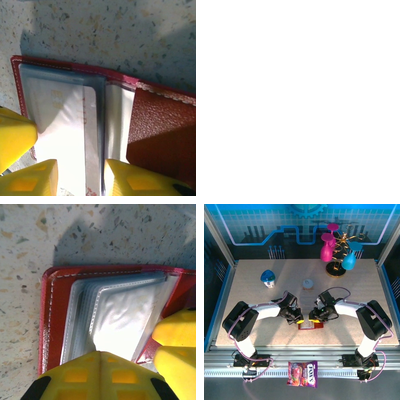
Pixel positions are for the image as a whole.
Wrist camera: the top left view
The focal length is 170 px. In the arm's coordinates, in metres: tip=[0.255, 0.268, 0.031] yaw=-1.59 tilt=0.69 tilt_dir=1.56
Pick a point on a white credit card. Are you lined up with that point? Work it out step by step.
White credit card: pixel (64, 141)
Going straight down, the gripper lands at: (93, 155)
Error right in the picture: about -0.022 m
Error up in the picture: about 0.000 m
Picture right, in the arm's axes = (cos(yaw), sin(yaw)) = (cos(-1.59), sin(-1.59)) = (-0.019, -1.000)
Picture up, in the arm's axes = (-sin(yaw), cos(yaw)) = (1.000, -0.019)
Move = error right * picture right + error up * picture up = -0.022 * (-0.019, -1.000) + 0.000 * (1.000, -0.019) = (0.000, 0.022) m
New position = tip + move = (0.255, 0.268) + (0.000, 0.022) = (0.255, 0.290) m
Distance to move = sqrt(0.000^2 + 0.022^2) = 0.022 m
Lined up (within 0.02 m)? 0.022 >= 0.02, so no
